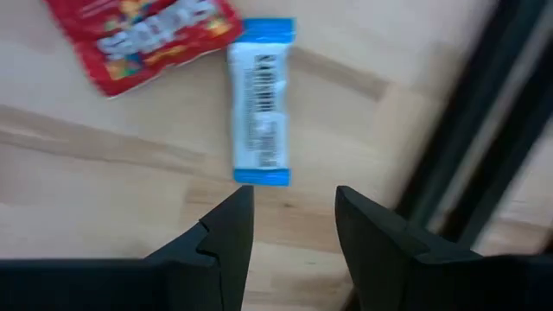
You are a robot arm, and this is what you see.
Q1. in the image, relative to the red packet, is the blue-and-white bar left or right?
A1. right

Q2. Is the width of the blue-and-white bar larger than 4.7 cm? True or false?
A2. false

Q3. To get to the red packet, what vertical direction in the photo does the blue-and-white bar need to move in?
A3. up

